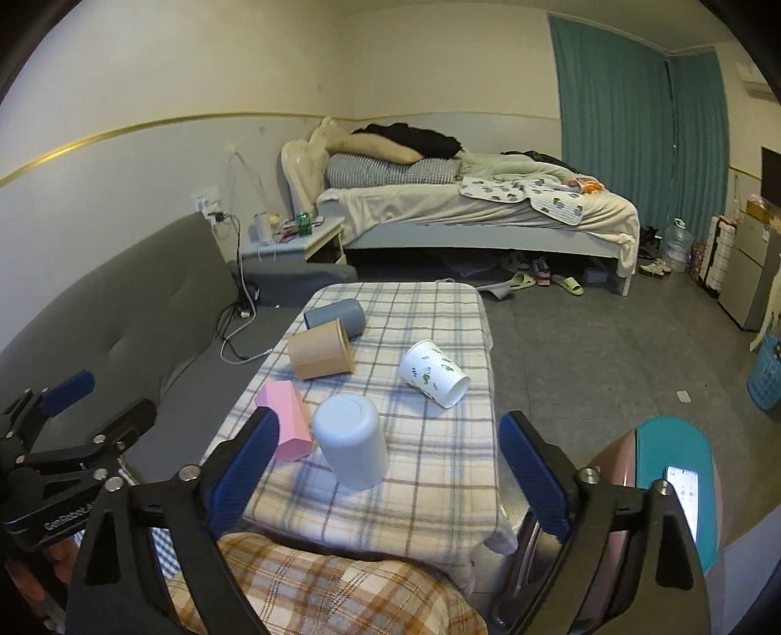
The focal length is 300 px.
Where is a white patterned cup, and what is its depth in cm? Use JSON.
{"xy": [434, 373], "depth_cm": 38.9}
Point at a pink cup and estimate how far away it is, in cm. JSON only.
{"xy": [288, 425], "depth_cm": 34.0}
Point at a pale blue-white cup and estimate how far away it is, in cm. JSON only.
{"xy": [352, 447], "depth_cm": 27.0}
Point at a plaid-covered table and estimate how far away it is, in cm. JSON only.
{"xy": [439, 488], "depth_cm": 30.4}
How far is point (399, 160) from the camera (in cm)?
164.5
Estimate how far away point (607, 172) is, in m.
2.28
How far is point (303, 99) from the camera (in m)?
1.67
